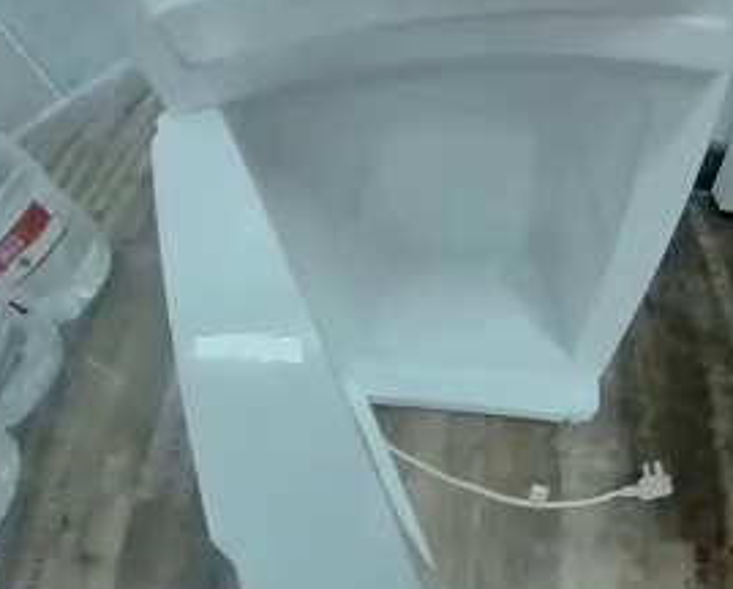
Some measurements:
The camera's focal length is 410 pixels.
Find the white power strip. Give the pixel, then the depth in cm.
The camera can't see the white power strip from here.

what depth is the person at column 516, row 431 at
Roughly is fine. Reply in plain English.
I can't find the person in this picture.

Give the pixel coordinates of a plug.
column 655, row 486

